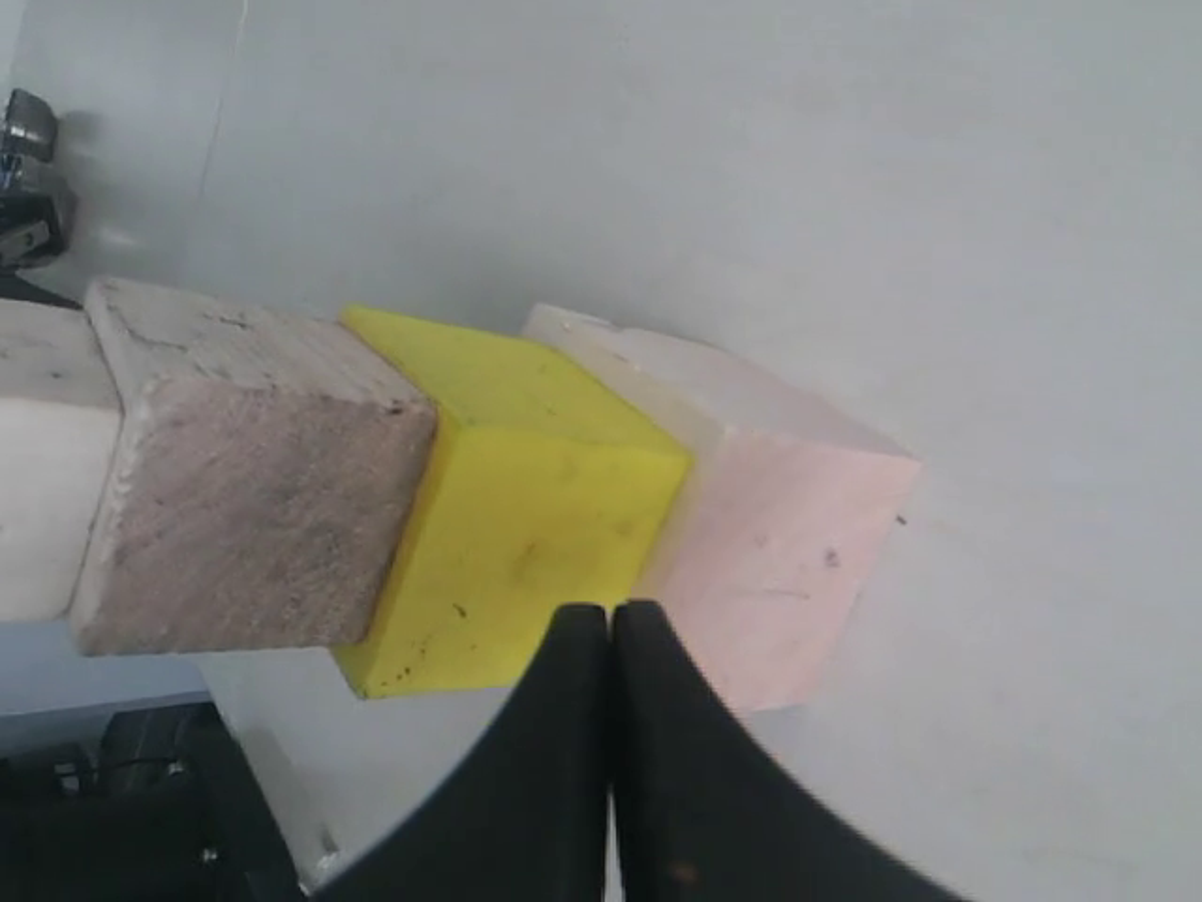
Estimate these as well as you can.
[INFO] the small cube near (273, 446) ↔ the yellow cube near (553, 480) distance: 5.3 cm
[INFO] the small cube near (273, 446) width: 4.9 cm
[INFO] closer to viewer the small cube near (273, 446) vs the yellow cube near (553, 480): the small cube
